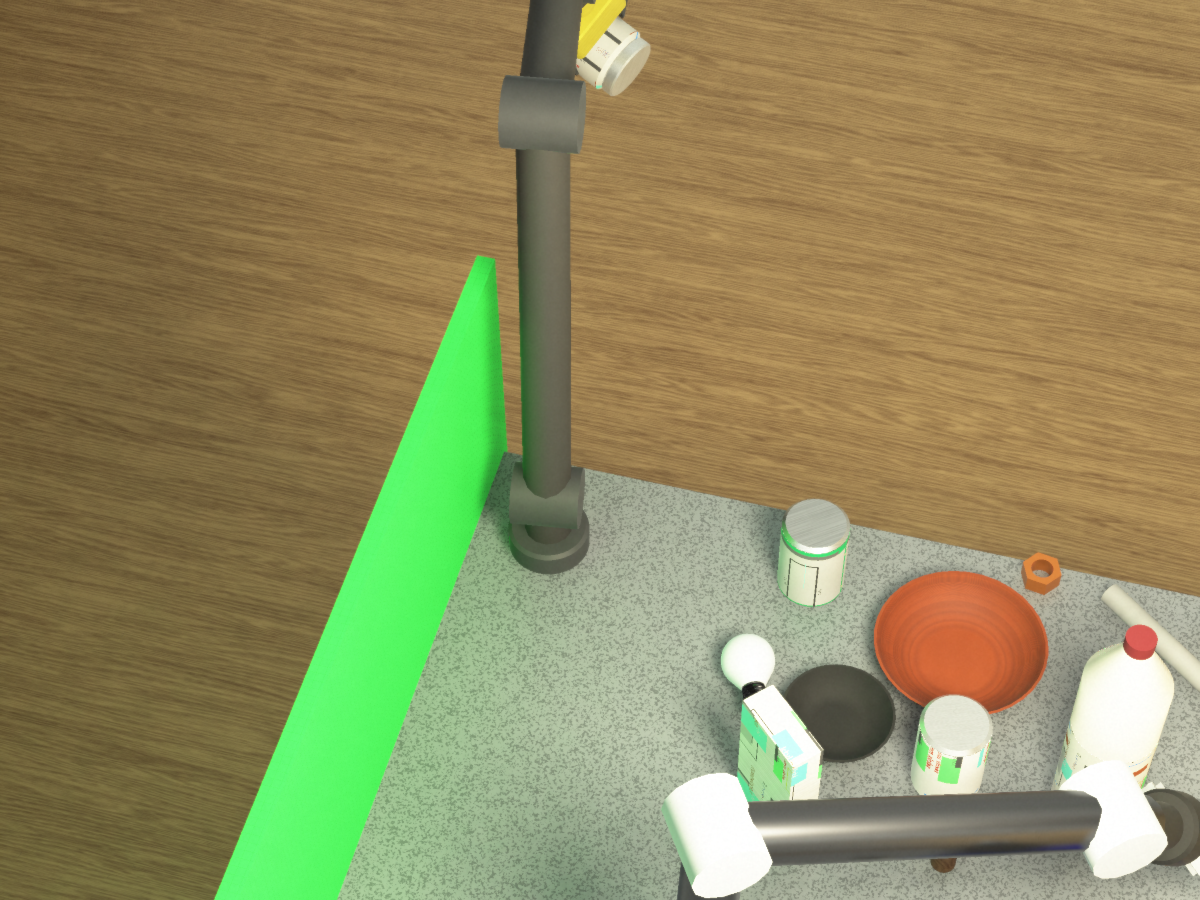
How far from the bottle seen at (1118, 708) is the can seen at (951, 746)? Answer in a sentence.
From the can seen at (951, 746) to the bottle seen at (1118, 708) it is 20 centimetres.
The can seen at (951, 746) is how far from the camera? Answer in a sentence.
The can seen at (951, 746) appears at a camera distance of 244 centimetres.
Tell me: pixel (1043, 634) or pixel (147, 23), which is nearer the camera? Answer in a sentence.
Checking pixel (1043, 634) against pixel (147, 23), the one with less depth is pixel (1043, 634).
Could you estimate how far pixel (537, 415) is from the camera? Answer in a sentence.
The range from the camera to pixel (537, 415) is 255 centimetres.
